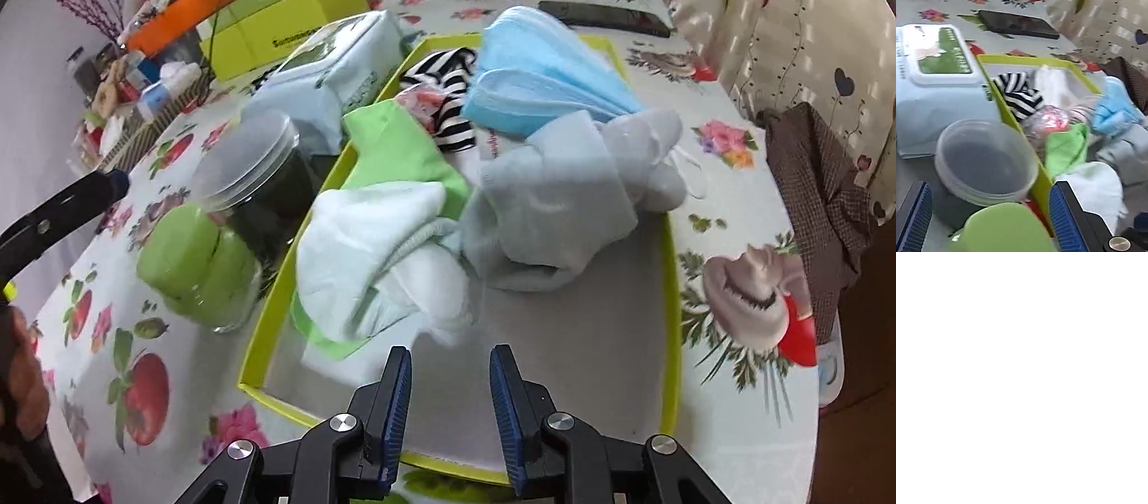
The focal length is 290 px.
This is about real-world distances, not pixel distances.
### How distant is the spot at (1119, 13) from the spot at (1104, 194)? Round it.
around 73 centimeters

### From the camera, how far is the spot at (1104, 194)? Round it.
around 22 centimeters

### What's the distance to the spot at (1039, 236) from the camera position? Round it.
around 16 centimeters

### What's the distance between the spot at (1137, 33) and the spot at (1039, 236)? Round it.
around 83 centimeters

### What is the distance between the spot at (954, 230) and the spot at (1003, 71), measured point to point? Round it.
around 21 centimeters

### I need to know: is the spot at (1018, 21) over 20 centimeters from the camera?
yes

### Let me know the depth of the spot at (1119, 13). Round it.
around 80 centimeters

